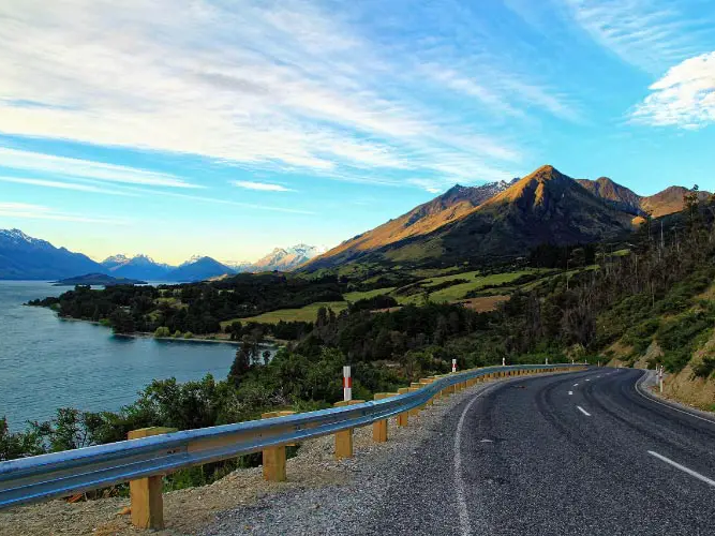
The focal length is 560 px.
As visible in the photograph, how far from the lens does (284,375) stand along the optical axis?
22.5 metres

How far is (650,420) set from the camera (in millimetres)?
13775

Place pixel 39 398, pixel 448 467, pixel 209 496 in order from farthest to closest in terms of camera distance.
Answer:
pixel 39 398 > pixel 448 467 > pixel 209 496

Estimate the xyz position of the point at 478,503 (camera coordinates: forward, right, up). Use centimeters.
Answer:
(613, 133, -258)

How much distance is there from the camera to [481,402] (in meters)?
18.6

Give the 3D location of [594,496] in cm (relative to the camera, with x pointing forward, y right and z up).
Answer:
(639, 272, -263)

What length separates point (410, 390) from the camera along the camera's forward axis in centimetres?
1451

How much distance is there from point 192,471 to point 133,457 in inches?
241

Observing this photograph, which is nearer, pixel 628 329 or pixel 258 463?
pixel 258 463

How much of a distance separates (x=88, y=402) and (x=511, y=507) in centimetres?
5101

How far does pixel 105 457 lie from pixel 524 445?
747 cm

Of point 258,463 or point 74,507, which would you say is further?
point 258,463

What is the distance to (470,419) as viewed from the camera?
13892mm

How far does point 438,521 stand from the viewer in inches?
217

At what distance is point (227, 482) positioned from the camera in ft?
24.3

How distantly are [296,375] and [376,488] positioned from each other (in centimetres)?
1604

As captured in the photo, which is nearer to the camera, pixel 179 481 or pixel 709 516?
pixel 709 516

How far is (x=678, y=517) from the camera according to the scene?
220 inches

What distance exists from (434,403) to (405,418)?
19.0 ft

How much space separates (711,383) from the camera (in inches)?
792

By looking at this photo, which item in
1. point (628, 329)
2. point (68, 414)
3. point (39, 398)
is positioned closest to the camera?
point (68, 414)

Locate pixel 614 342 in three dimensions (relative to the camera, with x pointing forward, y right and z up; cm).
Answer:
(7827, 3625, -1052)

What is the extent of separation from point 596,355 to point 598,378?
42.6m
